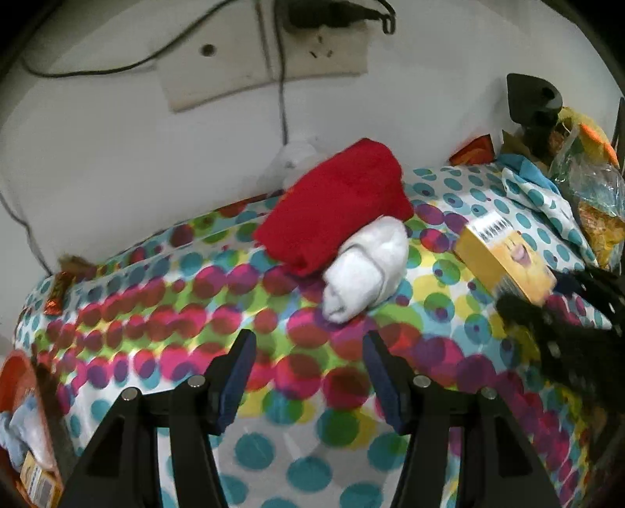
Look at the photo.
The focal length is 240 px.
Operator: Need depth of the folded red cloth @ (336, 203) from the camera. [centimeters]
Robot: 14.1 centimeters
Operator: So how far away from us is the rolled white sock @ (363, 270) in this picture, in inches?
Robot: 5.3 inches
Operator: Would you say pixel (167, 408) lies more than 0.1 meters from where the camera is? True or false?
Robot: false
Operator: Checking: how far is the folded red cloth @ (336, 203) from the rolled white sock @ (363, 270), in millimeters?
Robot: 43 millimeters
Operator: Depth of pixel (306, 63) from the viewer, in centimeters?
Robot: 14.0 centimeters
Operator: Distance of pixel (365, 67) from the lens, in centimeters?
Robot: 15.2 centimeters
